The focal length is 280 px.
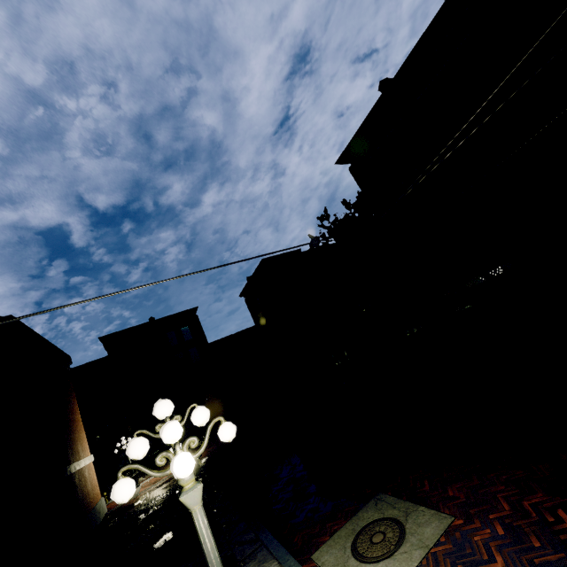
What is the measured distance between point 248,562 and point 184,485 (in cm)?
461

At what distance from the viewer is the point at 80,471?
15742 millimetres

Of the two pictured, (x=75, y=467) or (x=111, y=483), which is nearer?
(x=75, y=467)

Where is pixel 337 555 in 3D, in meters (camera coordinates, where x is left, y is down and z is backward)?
(-1.01, 5.09, -5.32)

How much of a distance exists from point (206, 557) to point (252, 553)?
14.4 ft

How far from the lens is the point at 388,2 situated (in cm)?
6956

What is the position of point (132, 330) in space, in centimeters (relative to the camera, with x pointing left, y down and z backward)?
(1838, 566, -3450)

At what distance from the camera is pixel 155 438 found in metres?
31.3

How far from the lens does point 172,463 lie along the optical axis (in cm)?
291

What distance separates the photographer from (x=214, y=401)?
3494 centimetres

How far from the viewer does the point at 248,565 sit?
6.03m

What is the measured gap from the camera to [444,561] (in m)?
4.22

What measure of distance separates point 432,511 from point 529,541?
5.28 ft

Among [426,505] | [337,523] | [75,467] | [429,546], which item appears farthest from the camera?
[75,467]

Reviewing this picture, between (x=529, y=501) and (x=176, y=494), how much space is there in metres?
15.0

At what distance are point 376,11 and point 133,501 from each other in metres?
104

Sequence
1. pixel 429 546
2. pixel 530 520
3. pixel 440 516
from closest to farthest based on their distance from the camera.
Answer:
pixel 530 520 < pixel 429 546 < pixel 440 516

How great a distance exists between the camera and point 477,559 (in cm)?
402

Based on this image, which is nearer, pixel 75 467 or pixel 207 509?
pixel 207 509

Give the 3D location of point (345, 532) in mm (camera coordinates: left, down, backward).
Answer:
(-1259, 5099, -5797)

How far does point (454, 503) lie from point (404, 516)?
0.96 m

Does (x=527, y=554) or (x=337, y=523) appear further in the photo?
(x=337, y=523)

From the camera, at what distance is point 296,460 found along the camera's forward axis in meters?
11.2
